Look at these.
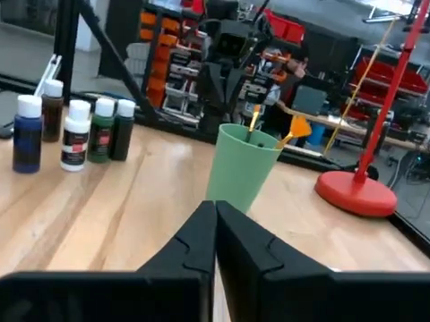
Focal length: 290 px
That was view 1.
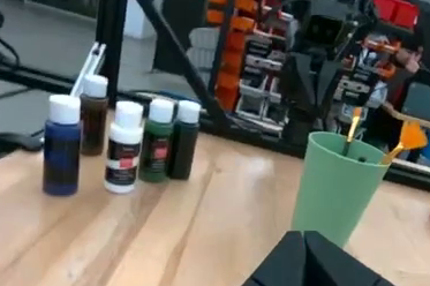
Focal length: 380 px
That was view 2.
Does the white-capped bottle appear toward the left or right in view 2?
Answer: left
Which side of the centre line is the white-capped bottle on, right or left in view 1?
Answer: left
